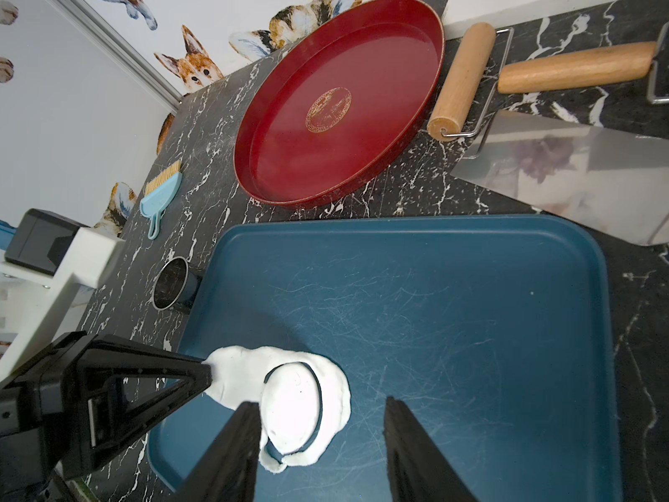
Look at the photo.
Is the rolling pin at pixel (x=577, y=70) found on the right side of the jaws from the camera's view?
Yep
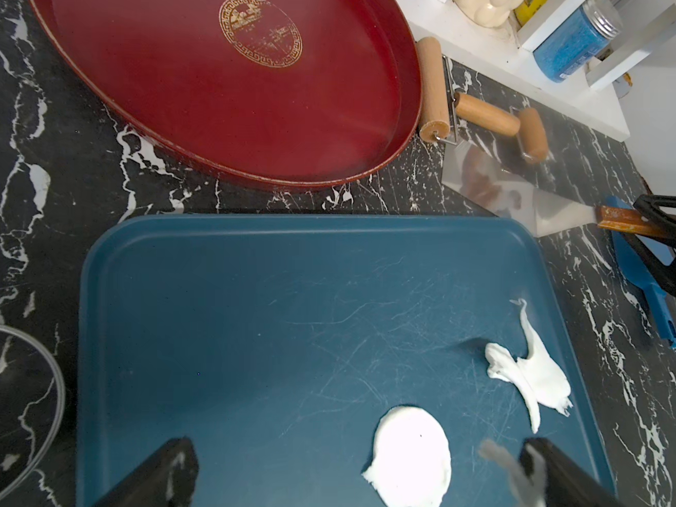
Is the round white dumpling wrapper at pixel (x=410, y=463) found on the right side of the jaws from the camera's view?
Yep
